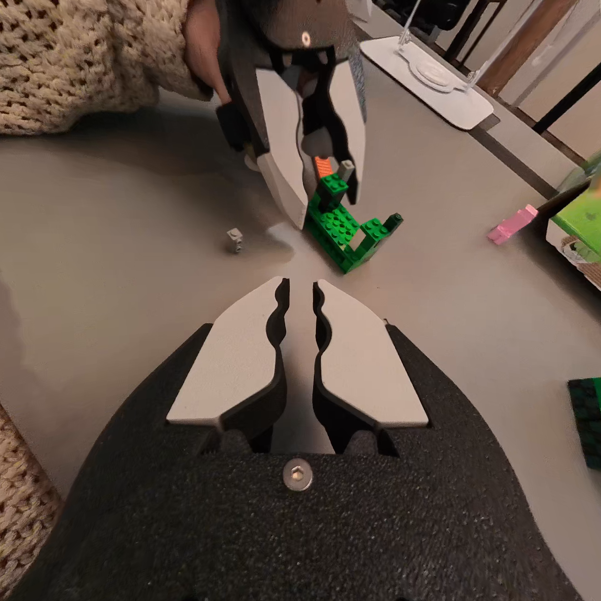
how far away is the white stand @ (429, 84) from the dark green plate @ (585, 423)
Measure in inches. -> 19.1
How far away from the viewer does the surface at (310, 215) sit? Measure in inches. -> 8.2
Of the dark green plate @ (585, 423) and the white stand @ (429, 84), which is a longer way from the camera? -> white stand
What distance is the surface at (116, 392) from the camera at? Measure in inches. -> 5.2
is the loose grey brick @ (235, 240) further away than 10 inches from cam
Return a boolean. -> false
